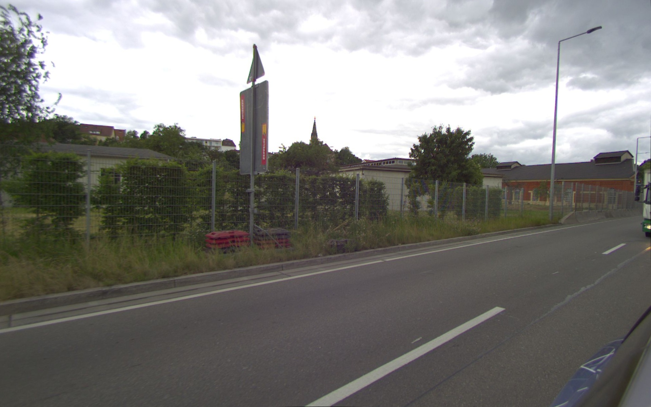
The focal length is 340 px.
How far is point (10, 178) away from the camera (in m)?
6.73

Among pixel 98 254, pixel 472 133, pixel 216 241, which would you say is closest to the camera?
pixel 98 254

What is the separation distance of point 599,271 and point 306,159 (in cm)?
2025

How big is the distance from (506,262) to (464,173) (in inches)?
878

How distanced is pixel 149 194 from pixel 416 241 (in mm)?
7436

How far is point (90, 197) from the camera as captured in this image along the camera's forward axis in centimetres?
747

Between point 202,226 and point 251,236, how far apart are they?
3.96ft

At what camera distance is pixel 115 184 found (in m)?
7.56

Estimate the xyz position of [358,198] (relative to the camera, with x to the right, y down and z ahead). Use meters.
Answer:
(1.28, -0.04, 11.35)

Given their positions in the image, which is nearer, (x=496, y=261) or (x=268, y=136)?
(x=268, y=136)

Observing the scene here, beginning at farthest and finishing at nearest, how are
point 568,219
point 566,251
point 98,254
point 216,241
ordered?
point 568,219
point 566,251
point 216,241
point 98,254

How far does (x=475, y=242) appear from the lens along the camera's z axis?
1152 centimetres

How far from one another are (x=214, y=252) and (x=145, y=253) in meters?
1.24

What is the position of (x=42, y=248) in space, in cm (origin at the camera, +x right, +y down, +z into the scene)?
(-481, 81, 581)

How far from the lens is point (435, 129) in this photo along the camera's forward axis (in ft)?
96.6

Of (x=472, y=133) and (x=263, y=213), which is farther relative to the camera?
(x=472, y=133)

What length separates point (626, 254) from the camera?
9570mm

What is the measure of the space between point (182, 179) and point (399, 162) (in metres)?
40.9

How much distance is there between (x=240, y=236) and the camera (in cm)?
755

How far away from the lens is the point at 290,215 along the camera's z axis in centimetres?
1098

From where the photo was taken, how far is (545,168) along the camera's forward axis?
69.9m

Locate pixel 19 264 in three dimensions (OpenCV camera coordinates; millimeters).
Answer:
(-4279, 889, 4772)

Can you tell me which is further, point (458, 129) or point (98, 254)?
point (458, 129)
